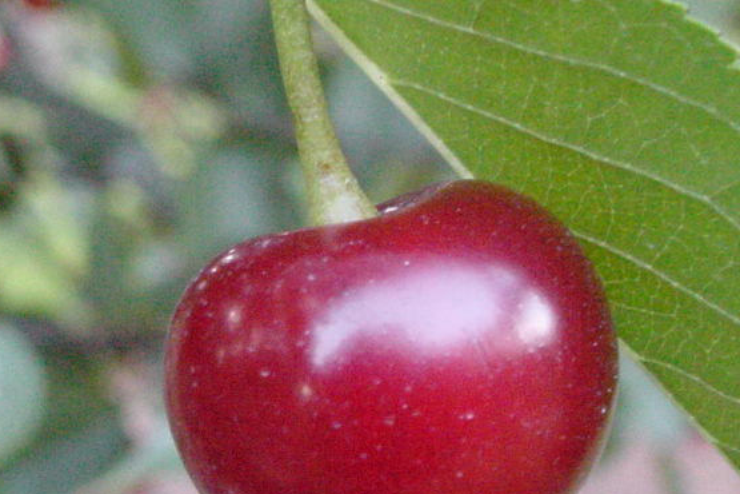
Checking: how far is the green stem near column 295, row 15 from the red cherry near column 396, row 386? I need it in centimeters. 1.7 cm.
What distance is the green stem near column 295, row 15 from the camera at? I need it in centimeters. 9.4 cm.
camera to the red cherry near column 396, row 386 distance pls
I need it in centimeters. 9.3 cm.
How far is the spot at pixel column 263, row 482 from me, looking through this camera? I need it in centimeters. 9.4 cm.
